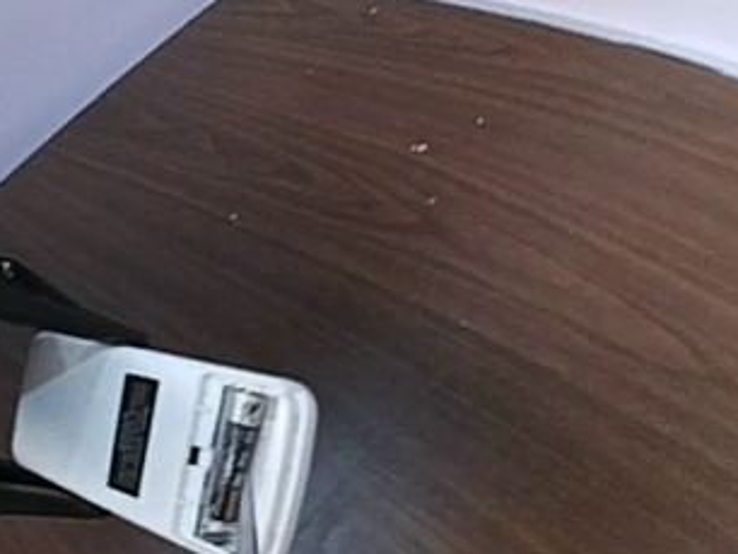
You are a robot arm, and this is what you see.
Depth to the surface at x=662, y=338, please. Tell me briefly.
Answer: Estimated at 42.6 cm.
Depth to the surface at x=51, y=30, please. Tell me briefly.
Answer: 76.3 cm from the camera.
From the camera, how far is the surface at x=165, y=519? Tell me briefly.
Answer: Roughly 22.4 cm.
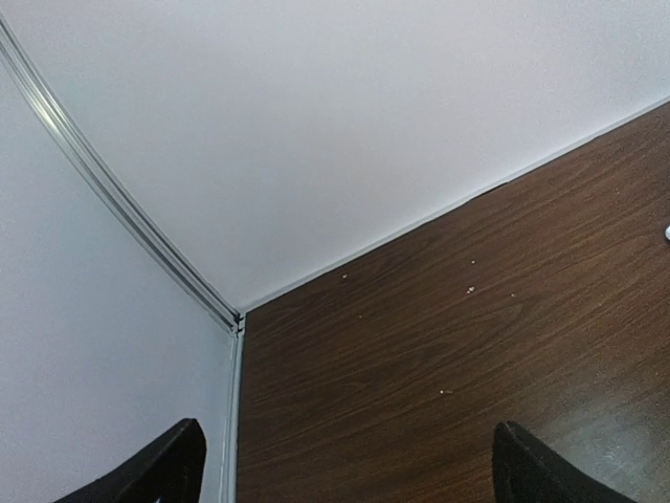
Depth to the surface at x=622, y=281, please. Tell me briefly.
Answer: Estimated at 31.5 cm.
Depth to the surface at x=529, y=29, please. Tell me briefly.
Answer: 42.3 cm from the camera.
From the camera, how far is the surface at x=126, y=83? Tell me briefly.
Answer: Roughly 40.4 cm.
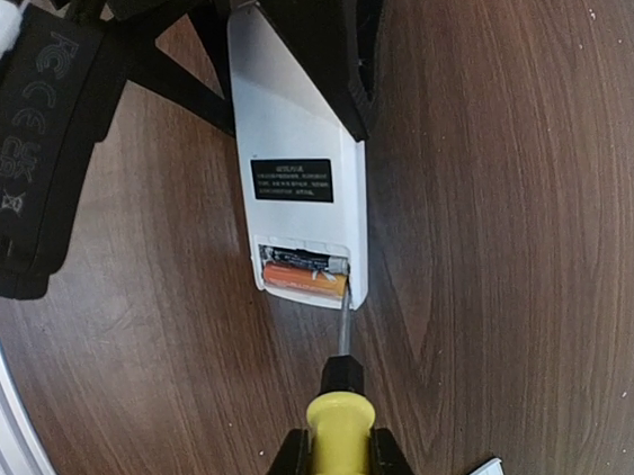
Depth to the surface at x=577, y=122, please. Tell me briefly.
Answer: Estimated at 26.3 cm.
Depth to the surface at x=124, y=369, please. Tell me briefly.
Answer: 20.0 cm from the camera.
From the camera, how far is the surface at x=60, y=391? Tell me briefly.
Answer: Roughly 19.1 cm.
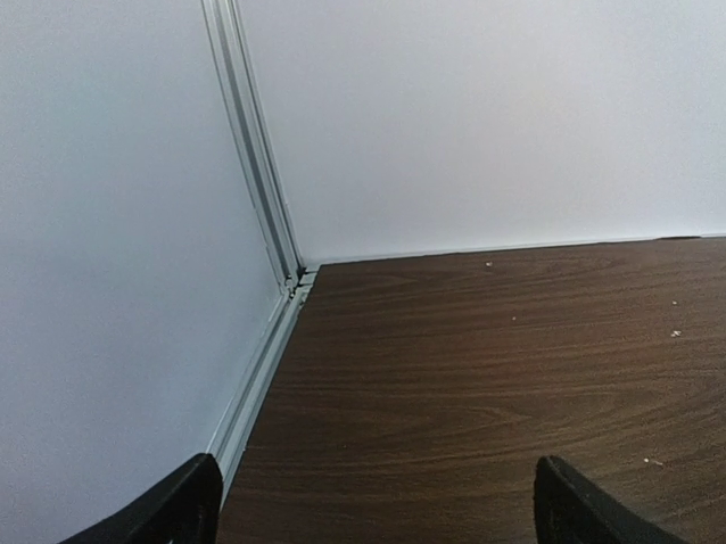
Depth to the surface at x=84, y=114, please. Tell me briefly.
Answer: Estimated at 19.0 cm.
Depth to the surface at x=109, y=41, please. Tell me briefly.
Answer: 20.3 cm from the camera.
From the camera, how far is the surface at x=567, y=526? Tell me briefly.
Answer: Roughly 7.3 cm.
